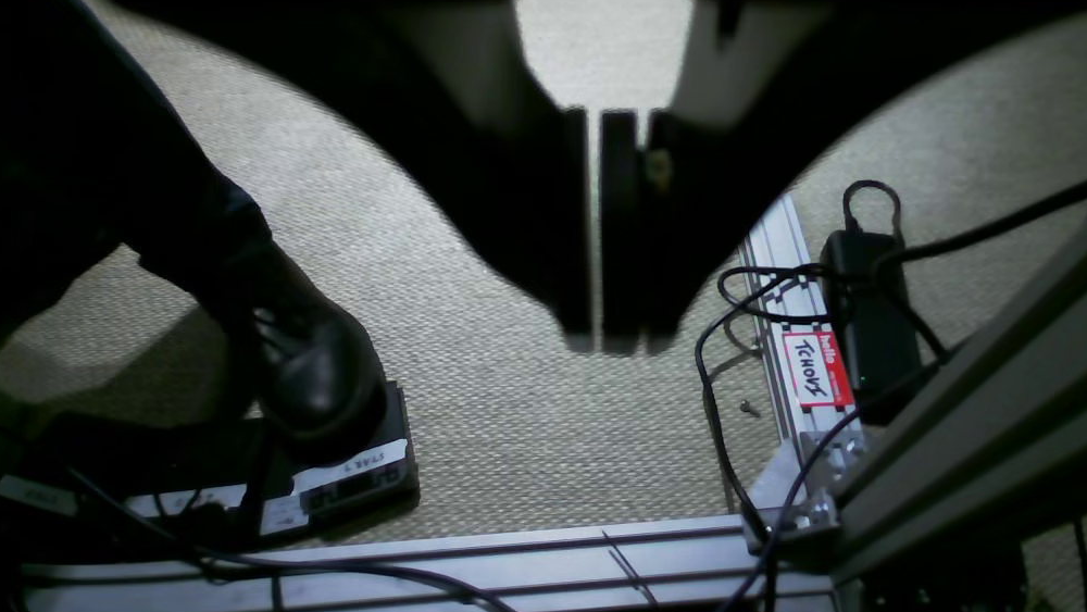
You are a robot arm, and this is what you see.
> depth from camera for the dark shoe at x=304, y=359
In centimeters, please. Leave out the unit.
54.4
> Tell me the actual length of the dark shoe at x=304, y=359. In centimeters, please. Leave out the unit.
21.8
